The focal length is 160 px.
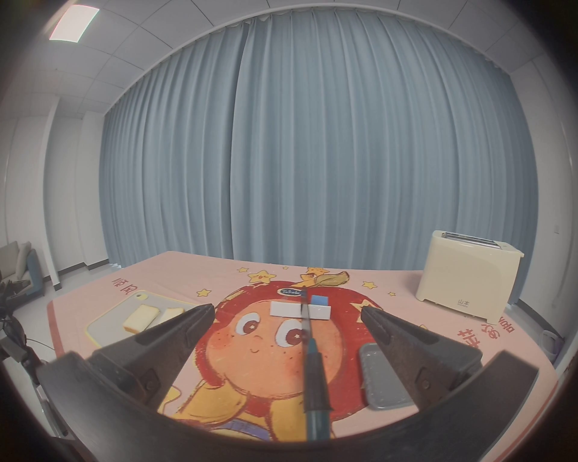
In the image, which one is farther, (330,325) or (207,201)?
(207,201)

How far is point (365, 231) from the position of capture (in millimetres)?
898

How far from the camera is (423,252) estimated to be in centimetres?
82.8

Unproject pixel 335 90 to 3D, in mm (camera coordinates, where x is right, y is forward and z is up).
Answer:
(299, 752, 887)

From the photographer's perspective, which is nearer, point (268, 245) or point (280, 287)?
point (280, 287)

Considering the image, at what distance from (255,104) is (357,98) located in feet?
2.195

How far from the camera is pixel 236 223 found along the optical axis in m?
1.045

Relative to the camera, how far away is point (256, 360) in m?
0.187

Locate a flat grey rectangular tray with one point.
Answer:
(382, 376)

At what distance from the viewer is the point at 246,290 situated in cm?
37.7

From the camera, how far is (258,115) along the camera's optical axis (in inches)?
34.59

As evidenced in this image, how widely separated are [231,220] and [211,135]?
663mm

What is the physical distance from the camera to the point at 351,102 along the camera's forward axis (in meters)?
0.742

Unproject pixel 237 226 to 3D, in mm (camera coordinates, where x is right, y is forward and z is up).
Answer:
(-353, 1049, 32)

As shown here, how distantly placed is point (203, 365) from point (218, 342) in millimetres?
49

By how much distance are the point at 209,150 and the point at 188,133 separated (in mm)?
310

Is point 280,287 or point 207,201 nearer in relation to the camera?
point 280,287

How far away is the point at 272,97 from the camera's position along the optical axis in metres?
0.849
